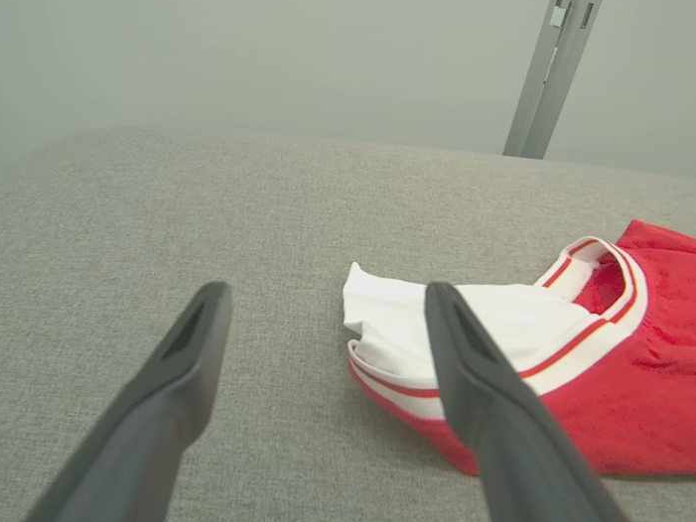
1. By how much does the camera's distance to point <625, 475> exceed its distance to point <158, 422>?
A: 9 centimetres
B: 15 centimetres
B
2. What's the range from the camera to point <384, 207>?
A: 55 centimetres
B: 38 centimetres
B
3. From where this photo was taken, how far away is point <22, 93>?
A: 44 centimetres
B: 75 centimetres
B
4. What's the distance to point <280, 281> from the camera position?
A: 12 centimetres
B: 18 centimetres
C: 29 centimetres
C
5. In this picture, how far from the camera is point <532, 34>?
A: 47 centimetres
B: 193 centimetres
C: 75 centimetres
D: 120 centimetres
C
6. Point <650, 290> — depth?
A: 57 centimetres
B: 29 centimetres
B
